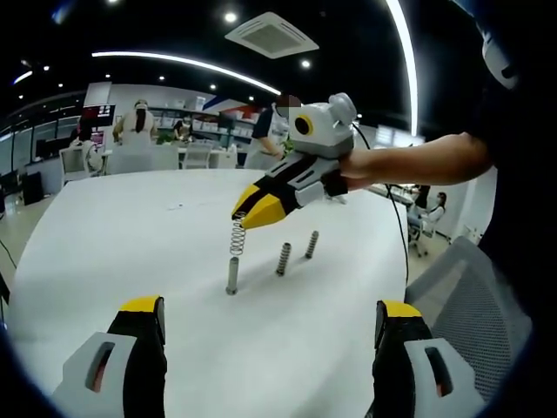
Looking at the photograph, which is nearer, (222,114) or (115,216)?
(115,216)

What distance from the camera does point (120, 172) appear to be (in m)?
0.81

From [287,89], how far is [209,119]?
2.51m

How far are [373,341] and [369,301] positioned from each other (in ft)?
0.28

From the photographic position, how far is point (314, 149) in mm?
216

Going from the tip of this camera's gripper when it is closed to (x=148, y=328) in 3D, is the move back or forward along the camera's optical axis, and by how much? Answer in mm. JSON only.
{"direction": "back", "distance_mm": 58}

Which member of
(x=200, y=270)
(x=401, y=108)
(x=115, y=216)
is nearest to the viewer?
(x=200, y=270)

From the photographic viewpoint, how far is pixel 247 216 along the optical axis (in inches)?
7.63

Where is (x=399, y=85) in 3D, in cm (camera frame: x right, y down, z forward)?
(256.3, -267.1, 235.2)

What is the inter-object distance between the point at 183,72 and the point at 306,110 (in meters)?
5.93

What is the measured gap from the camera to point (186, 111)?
4385mm

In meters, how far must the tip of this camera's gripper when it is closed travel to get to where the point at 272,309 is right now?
0.12

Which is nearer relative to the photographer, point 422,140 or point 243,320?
point 243,320

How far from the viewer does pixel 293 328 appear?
0.646 ft

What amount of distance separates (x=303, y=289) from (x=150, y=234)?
0.31 m

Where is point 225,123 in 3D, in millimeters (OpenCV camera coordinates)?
(-1153, -2244, 3902)

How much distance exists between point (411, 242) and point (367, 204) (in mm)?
2465

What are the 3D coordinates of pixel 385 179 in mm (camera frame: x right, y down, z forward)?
(166, -56, 236)

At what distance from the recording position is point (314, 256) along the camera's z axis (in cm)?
37.6

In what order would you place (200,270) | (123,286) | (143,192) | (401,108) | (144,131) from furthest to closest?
(401,108) > (144,131) > (143,192) > (200,270) > (123,286)

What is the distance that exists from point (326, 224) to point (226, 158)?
10.347 ft

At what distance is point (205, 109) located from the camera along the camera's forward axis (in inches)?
186.86

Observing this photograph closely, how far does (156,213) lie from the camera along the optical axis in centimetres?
40.8

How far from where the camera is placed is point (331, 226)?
557 mm

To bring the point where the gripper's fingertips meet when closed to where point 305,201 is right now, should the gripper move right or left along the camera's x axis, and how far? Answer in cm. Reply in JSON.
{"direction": "right", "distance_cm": 3.0}

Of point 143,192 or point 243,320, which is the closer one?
point 243,320

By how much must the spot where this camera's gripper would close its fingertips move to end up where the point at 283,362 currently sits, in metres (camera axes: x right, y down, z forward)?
(0.006, 0.094, 0.033)
